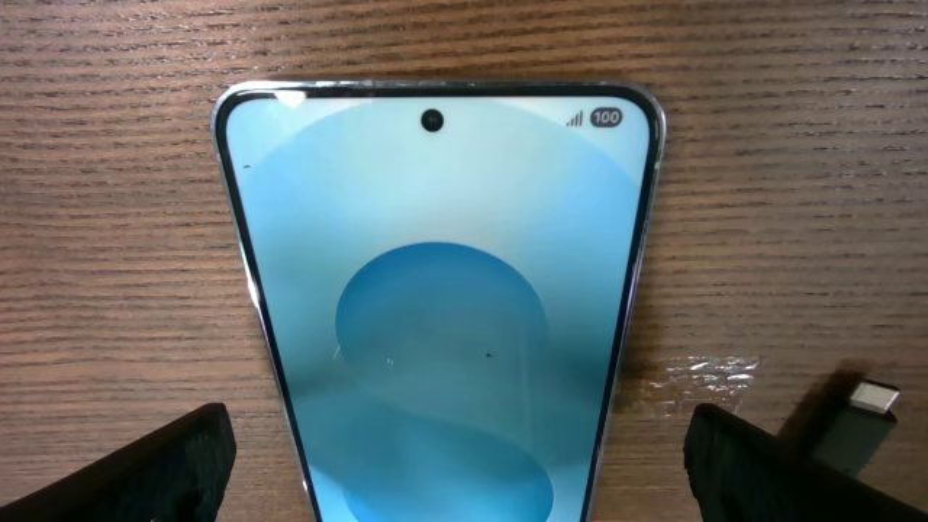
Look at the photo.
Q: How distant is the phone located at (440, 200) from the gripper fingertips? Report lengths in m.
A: Roughly 0.047 m.
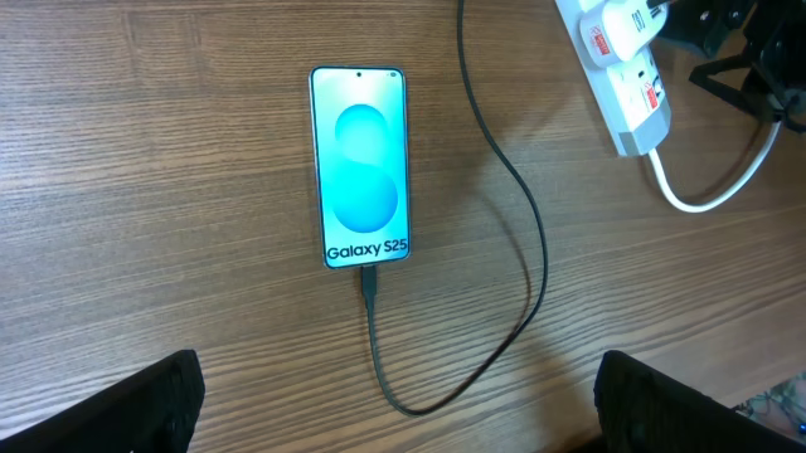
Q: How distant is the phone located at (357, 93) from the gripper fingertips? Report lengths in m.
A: Roughly 0.239 m.
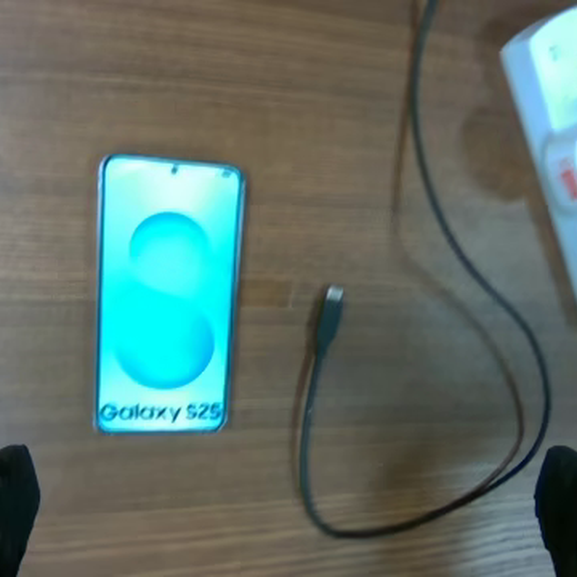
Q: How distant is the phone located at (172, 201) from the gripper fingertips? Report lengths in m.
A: Roughly 0.195 m.
